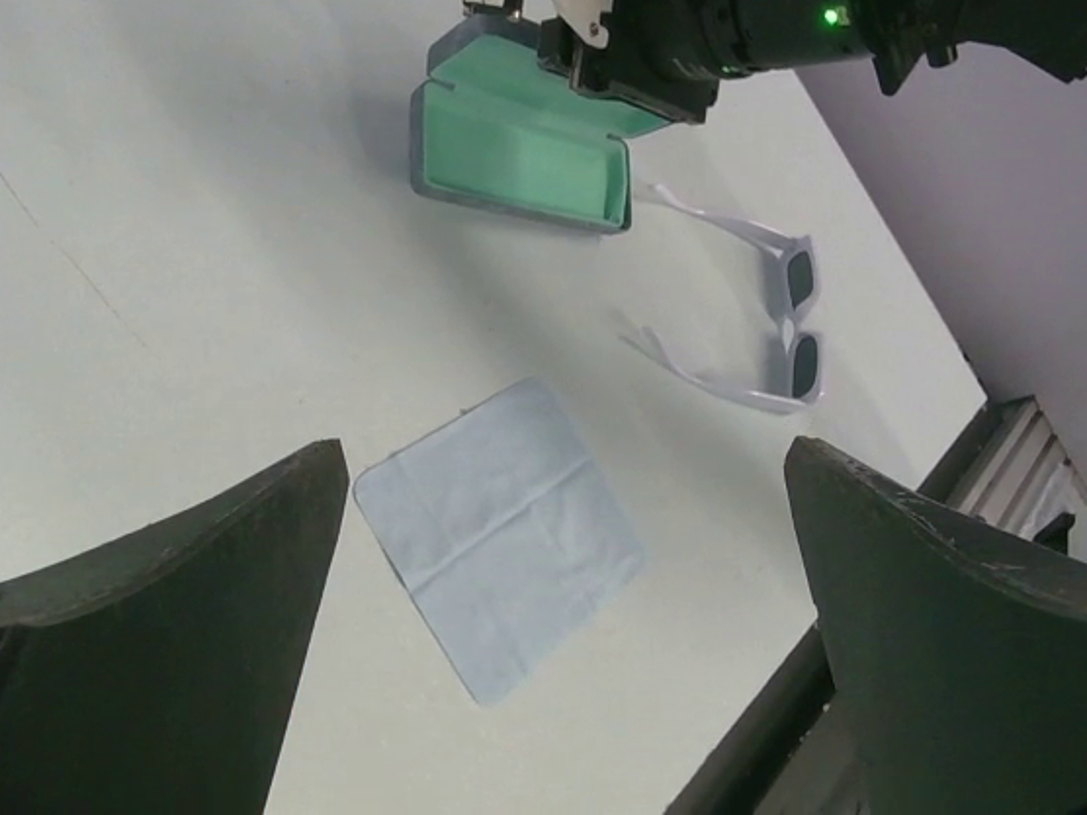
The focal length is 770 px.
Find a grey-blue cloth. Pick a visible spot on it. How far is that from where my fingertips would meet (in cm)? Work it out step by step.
Where the fingertips would meet: pixel (562, 442), depth: about 14.9 cm
Grey-blue cloth: pixel (507, 536), depth: about 42.3 cm
Ahead = object depth - fingertip depth = 42.3 - 14.9 = 27.4 cm
Right of the fingertips: about -3.4 cm
Down from the fingertips: about 8.4 cm
Total distance = sqrt(ahead^2 + right^2 + down^2) = sqrt(27.4^2 + (-3.4)^2 + 8.4^2) = 28.9 cm
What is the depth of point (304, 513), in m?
0.13
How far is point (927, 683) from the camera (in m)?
0.09
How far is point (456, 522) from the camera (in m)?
0.41
